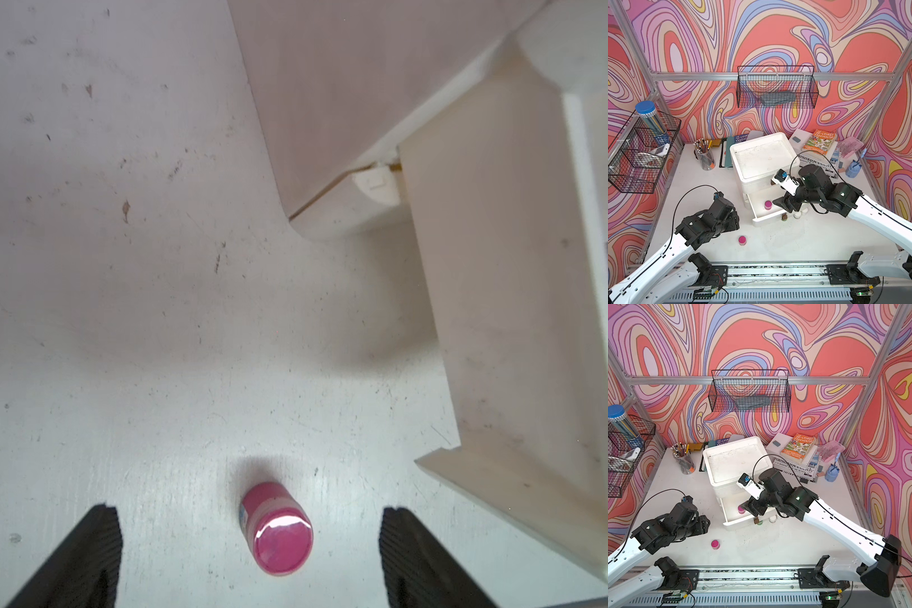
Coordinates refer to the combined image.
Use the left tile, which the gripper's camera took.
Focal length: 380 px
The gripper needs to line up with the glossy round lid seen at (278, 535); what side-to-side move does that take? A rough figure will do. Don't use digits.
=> Right: one centimetre.
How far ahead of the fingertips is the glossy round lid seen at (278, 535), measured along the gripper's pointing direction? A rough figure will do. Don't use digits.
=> Six centimetres.
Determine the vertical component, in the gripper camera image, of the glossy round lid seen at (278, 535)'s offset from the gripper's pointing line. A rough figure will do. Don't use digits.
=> Down: nine centimetres.
